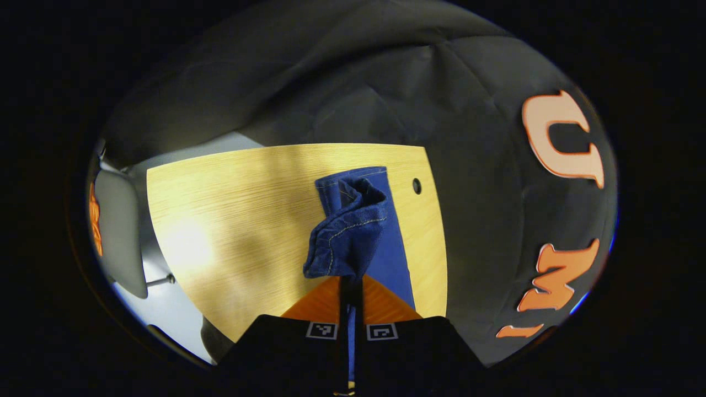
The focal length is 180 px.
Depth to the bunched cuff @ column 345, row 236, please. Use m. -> 0.135 metres
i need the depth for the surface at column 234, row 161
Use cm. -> 22.8 centimetres
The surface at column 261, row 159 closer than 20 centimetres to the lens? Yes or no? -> no
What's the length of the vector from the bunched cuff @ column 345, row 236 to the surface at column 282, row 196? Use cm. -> 18.7 centimetres
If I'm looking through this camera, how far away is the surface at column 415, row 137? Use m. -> 0.662 metres
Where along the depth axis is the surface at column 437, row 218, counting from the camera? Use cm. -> 64.5 centimetres
